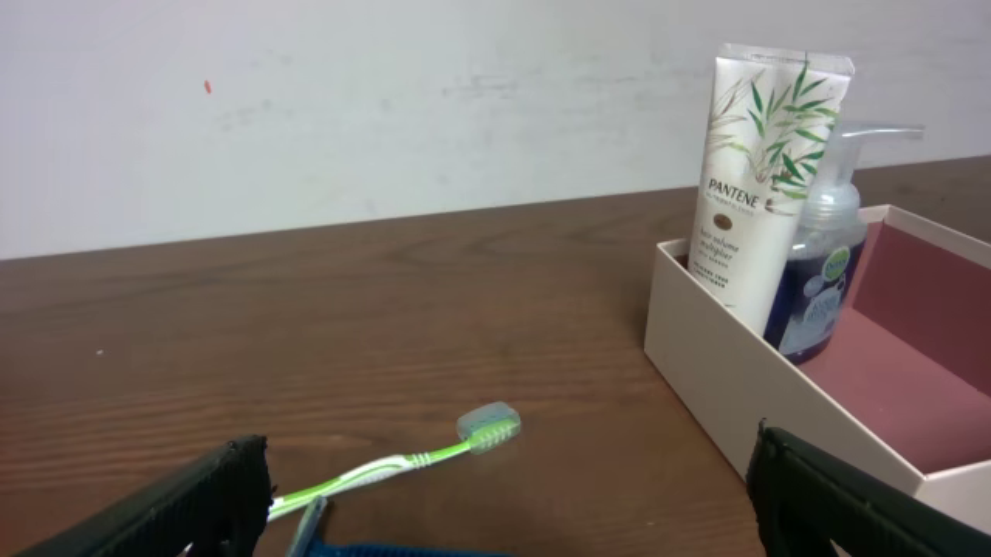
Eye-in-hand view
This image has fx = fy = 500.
[request] With the gripper at the image centre, which of its sides is more likely to bump the Pantene tube, left or right?
1) right
2) left
[reply] 1)
[request] If the image is read out row by row starting from the top, is the bottle at (827,246) reached after the Pantene tube?
1) yes
2) no
[reply] 1)
[request] Which way, left or right, should you tell someone standing in front of the camera and facing it to turn so the Pantene tube is straight ahead?
1) left
2) right
[reply] 1)
[request] Where should a robot be, left or right of the box at (886,399), to pull it away from the side edge of the picture it's nearest?
1) left
2) right
[reply] 1)
